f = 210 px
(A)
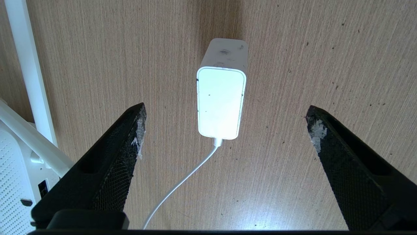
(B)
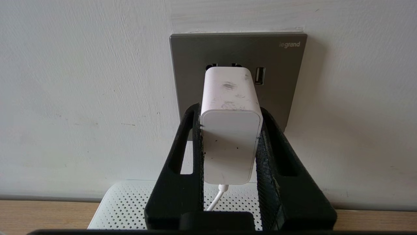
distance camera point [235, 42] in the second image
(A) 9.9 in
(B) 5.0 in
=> B
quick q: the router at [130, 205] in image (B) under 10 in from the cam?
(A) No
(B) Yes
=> B
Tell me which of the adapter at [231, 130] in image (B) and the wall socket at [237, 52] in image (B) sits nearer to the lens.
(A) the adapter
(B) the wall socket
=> A
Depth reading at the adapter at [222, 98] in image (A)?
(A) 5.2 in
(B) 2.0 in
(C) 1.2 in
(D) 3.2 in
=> A
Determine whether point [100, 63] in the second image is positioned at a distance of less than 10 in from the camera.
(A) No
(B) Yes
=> B
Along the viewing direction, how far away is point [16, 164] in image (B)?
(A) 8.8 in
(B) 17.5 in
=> A
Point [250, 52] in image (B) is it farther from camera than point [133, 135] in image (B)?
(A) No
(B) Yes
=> A
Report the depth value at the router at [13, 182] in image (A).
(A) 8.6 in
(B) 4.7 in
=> A
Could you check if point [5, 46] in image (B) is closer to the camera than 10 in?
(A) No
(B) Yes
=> B
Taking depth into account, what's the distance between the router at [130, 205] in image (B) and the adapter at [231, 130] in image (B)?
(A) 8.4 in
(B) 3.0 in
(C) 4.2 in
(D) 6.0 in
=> D
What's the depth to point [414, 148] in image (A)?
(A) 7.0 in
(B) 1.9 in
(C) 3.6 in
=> A
